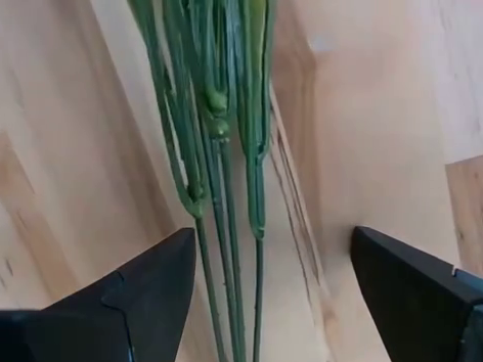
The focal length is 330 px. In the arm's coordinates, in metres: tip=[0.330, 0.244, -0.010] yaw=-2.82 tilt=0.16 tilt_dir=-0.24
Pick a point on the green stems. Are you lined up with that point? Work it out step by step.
Green stems: at (228, 169)
Going straight down, the gripper lands at: (280, 241)
Gap right in the image ≈ -0.015 m
Gap up in the image ≈ 0.025 m
Image right, in the arm's axes = (cos(yaw), sin(yaw)) = (cos(-2.82), sin(-2.82)) = (-0.949, -0.316)
Image up, in the arm's axes = (-sin(yaw), cos(yaw)) = (0.316, -0.949)
Move = gap right × image right + gap up × image up = -0.015 × (-0.949, -0.316) + 0.025 × (0.316, -0.949) = (0.022, -0.019) m
New position = tip + move = (0.330, 0.244) + (0.022, -0.019) = (0.352, 0.225) m
Length of the move = √(0.022² + (-0.019)²) = 0.029 m
Lined up (within 0.02 m)? 0.029 ≥ 0.02, so no
